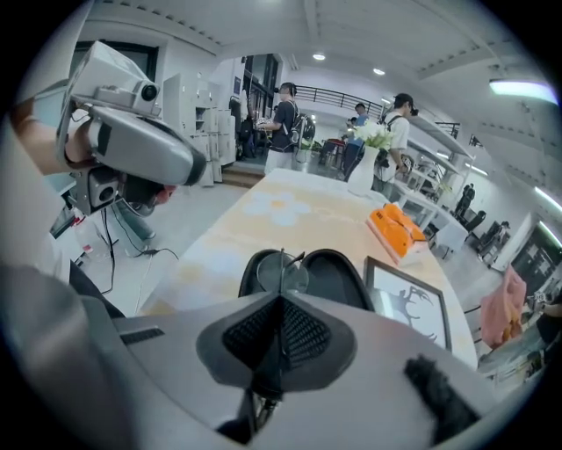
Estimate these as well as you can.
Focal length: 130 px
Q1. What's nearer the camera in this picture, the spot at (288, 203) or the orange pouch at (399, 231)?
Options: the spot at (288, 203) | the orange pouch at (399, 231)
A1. the orange pouch at (399, 231)

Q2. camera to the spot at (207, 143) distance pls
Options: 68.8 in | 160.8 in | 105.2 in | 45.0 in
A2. 68.8 in

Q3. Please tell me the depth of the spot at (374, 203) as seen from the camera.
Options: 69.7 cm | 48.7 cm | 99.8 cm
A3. 48.7 cm

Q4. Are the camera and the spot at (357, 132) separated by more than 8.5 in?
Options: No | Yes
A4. Yes

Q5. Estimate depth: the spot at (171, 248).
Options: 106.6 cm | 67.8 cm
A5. 106.6 cm

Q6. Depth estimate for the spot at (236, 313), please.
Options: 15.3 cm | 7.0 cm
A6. 7.0 cm

